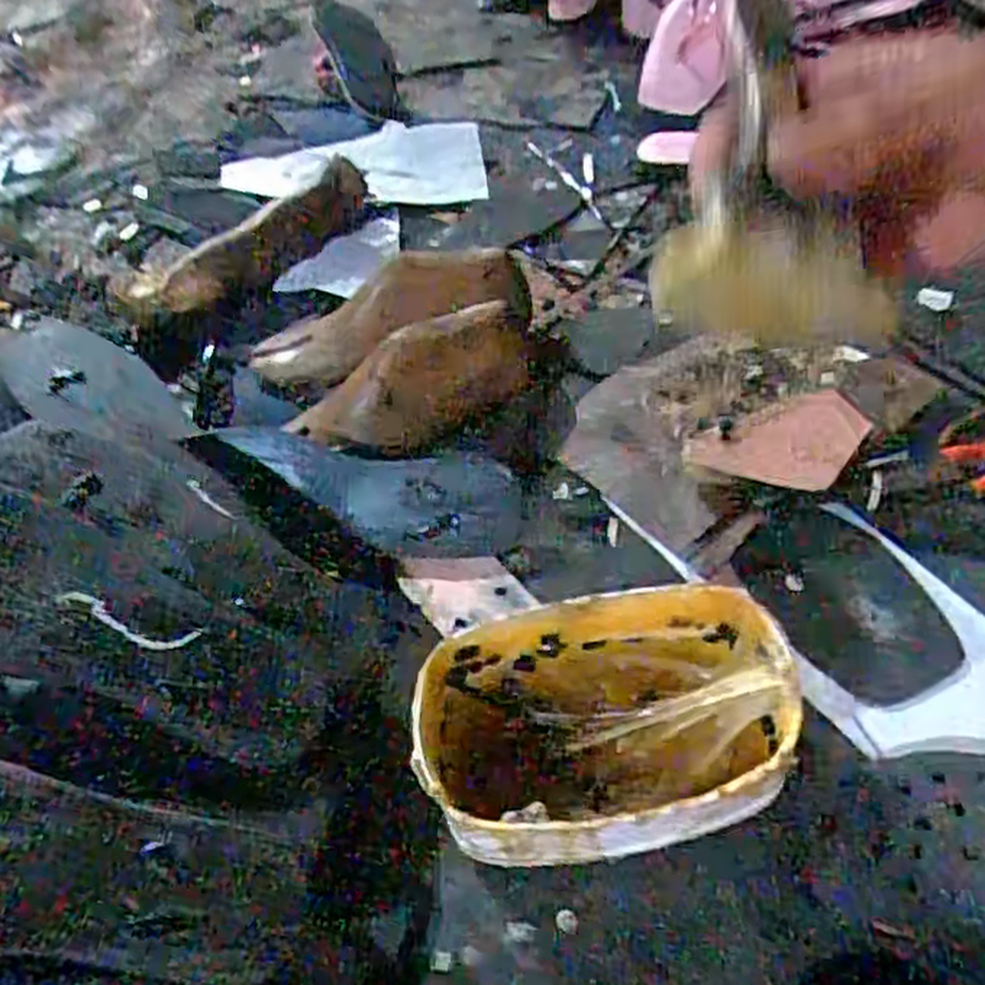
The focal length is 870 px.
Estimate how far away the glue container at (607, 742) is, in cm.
48.9
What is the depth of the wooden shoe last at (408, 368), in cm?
66.8
